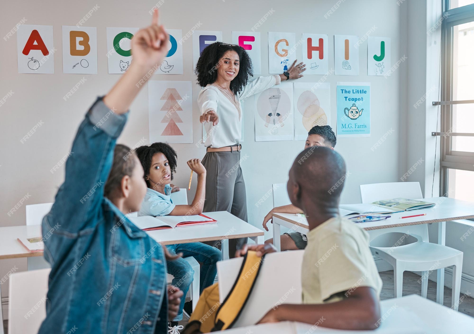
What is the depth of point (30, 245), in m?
2.064
